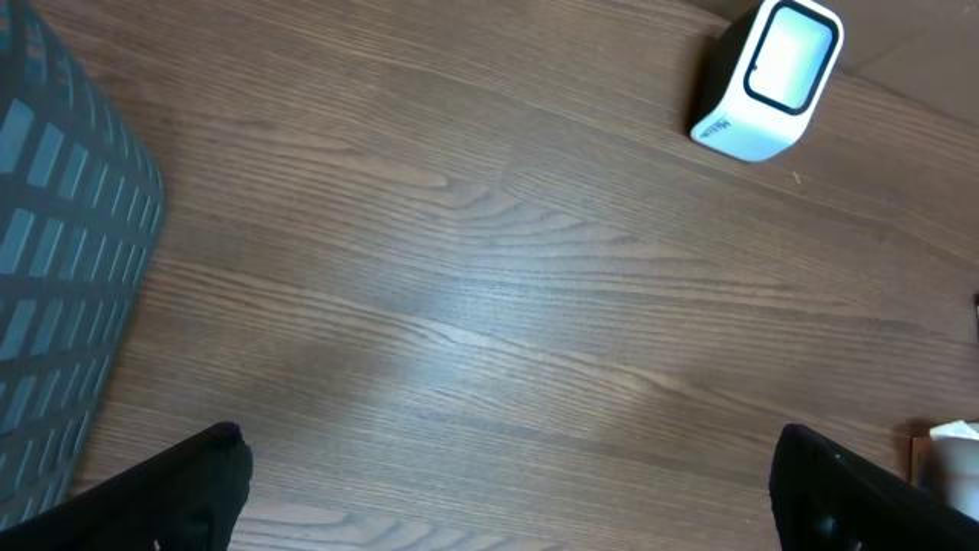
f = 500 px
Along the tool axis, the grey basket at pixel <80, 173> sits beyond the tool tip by 0.152 meters.
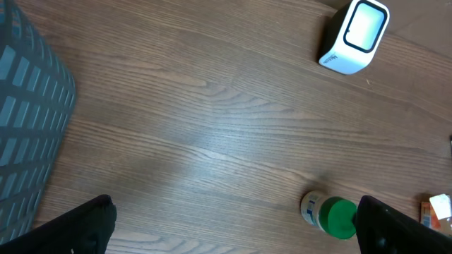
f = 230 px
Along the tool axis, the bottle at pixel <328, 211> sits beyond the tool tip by 0.205 meters.
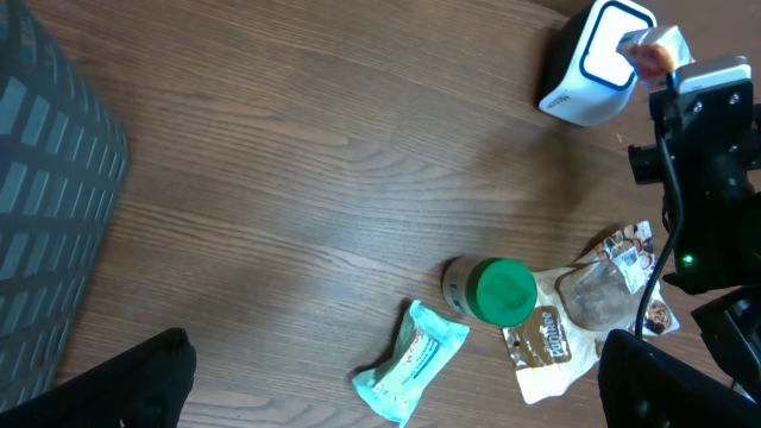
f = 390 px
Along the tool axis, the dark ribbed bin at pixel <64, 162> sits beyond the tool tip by 0.169 meters.
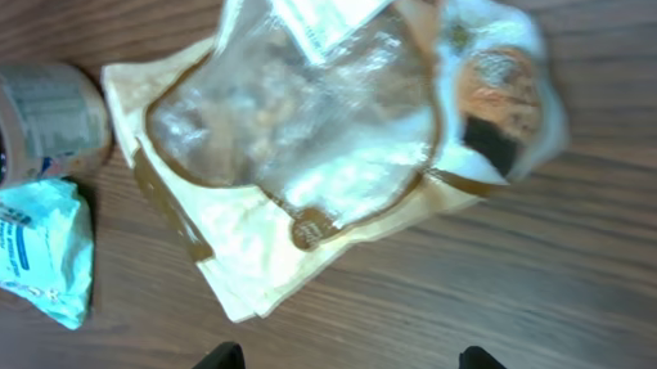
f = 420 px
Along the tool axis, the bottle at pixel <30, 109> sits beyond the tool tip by 0.138 meters.
